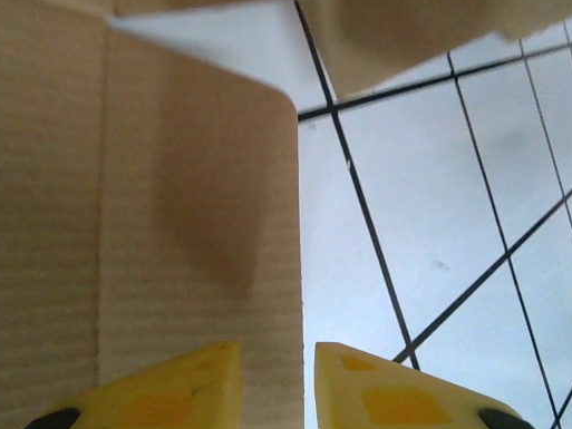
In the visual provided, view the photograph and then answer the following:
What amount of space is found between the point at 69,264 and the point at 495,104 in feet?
0.802

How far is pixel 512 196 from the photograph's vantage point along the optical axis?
25.5 centimetres

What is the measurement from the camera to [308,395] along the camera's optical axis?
14.3cm

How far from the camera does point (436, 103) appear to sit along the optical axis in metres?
0.216

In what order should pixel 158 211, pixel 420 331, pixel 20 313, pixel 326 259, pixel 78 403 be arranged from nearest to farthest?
pixel 78 403, pixel 20 313, pixel 158 211, pixel 326 259, pixel 420 331

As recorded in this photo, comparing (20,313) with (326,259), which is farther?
(326,259)

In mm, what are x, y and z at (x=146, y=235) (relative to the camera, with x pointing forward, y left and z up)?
(112, 36, -5)

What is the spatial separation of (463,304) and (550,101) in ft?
0.627

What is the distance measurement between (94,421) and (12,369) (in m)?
0.045

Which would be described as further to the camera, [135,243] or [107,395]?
[135,243]

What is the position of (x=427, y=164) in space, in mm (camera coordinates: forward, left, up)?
(204, -65, 23)

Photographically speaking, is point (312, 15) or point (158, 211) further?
point (312, 15)

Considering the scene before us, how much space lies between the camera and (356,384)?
2.86 inches

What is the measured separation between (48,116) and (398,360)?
0.147 metres

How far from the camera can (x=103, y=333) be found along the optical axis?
0.341 ft

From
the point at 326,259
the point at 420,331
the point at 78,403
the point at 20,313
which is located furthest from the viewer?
the point at 420,331

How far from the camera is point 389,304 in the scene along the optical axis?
175 mm

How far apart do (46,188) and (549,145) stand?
1.020ft

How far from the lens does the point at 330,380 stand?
74mm

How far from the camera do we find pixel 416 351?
0.181 meters

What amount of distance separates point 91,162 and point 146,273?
3.1 centimetres

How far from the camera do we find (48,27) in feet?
0.341

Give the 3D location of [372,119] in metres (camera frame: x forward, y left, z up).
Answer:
(0.182, -0.036, 0.039)
